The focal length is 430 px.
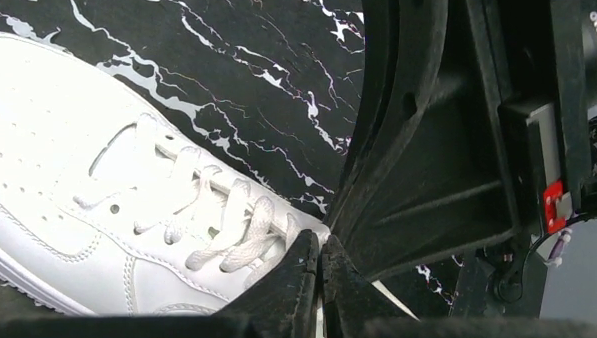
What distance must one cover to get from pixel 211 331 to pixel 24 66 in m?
0.20

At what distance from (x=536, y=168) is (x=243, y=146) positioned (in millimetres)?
199

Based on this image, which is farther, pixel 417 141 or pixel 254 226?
pixel 254 226

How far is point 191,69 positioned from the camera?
0.953 ft

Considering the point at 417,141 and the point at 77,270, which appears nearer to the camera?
the point at 417,141

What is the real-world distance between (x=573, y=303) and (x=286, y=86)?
0.42m

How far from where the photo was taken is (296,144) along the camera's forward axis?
1.053ft

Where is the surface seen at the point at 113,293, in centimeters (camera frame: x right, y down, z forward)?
(-8.0, 5.4, 18.9)

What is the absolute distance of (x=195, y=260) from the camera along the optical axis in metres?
0.18

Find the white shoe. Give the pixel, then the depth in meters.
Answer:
(39, 165), 0.181 meters

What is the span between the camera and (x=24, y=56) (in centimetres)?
19.3

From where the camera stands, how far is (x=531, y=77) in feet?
0.44

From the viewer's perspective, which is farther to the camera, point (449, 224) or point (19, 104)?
point (19, 104)

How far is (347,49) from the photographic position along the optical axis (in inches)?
14.60

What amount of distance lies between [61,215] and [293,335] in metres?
0.15

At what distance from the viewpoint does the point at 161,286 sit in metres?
0.18

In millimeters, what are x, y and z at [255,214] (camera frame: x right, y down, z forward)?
(-17, 19, 180)

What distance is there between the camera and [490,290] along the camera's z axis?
40.3cm
